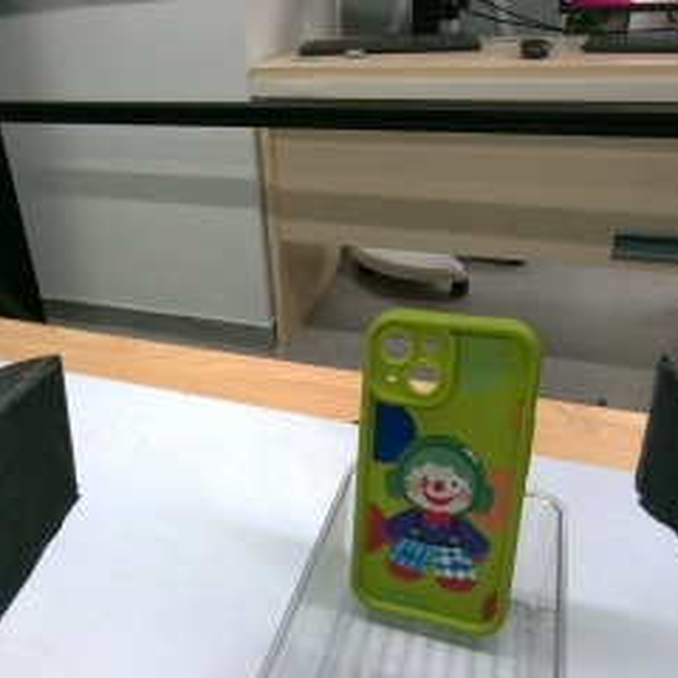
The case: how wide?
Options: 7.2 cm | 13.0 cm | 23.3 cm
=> 7.2 cm
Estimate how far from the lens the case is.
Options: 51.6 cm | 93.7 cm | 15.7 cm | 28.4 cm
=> 28.4 cm
